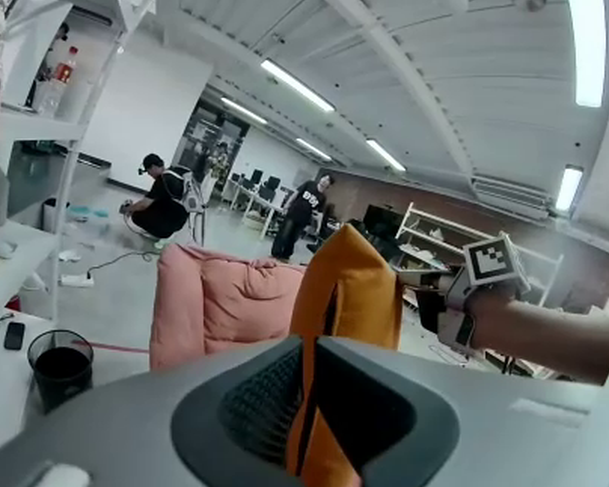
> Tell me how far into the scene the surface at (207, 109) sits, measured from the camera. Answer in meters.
4.12
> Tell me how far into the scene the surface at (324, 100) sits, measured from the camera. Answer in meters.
2.83
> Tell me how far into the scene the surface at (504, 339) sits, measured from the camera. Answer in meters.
0.22
